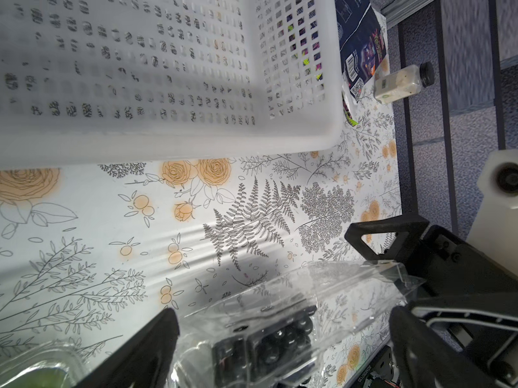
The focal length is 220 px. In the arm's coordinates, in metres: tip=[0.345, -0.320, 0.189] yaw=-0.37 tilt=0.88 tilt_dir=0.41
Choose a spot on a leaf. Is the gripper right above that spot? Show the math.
Leaf: pixel (54, 212)
Going straight down, the gripper lands at: (173, 260)
Error right in the picture ≈ -0.088 m
Error up in the picture ≈ 0.044 m
Picture right, in the arm's axes = (cos(yaw), sin(yaw)) = (cos(-0.37), sin(-0.37)) = (0.932, -0.362)
Picture up, in the arm's axes = (-sin(yaw), cos(yaw)) = (0.362, 0.932)
Move = error right × picture right + error up × picture up = -0.088 × (0.932, -0.362) + 0.044 × (0.362, 0.932) = (-0.066, 0.073) m
New position = tip + move = (0.345, -0.320) + (-0.066, 0.073) = (0.279, -0.247) m
Distance to move = √((-0.066)² + 0.073²) = 0.098 m
Lined up (within 0.02 m)? 0.098 ≥ 0.02, so no
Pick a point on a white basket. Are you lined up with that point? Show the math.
White basket: pixel (101, 81)
Going straight down, the gripper lands at: (173, 260)
Error right in the picture ≈ -0.067 m
Error up in the picture ≈ 0.148 m
Picture right, in the arm's axes = (cos(yaw), sin(yaw)) = (cos(-0.37), sin(-0.37)) = (0.932, -0.362)
Picture up, in the arm's axes = (-sin(yaw), cos(yaw)) = (0.362, 0.932)
Move = error right × picture right + error up × picture up = -0.067 × (0.932, -0.362) + 0.148 × (0.362, 0.932) = (-0.009, 0.162) m
New position = tip + move = (0.345, -0.320) + (-0.009, 0.162) = (0.336, -0.158) m
Distance to move = √((-0.009)² + 0.162²) = 0.162 m
Lined up (within 0.02 m)? 0.162 ≥ 0.02, so no
